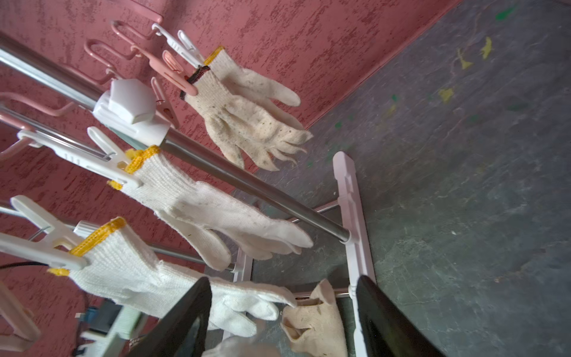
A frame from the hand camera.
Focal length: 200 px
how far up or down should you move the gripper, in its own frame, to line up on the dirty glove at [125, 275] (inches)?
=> down: 2.8 inches
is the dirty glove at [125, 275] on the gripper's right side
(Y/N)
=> N
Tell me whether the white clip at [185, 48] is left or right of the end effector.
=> left
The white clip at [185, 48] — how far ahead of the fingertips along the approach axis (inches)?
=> 10.3 inches
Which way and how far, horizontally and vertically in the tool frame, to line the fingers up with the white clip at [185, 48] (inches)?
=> left: 5.5 inches, then up: 4.3 inches
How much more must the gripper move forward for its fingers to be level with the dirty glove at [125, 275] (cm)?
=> 6.1 centimeters
